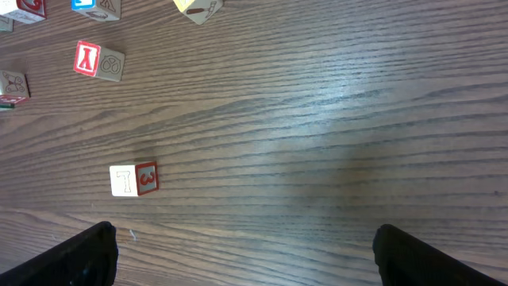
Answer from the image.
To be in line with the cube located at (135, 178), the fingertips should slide 11 cm left.
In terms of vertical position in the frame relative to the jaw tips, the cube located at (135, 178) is further up.
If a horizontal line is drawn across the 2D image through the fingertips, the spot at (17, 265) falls below it.
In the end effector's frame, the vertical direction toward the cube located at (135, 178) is down.
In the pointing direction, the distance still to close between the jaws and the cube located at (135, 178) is 13 cm.
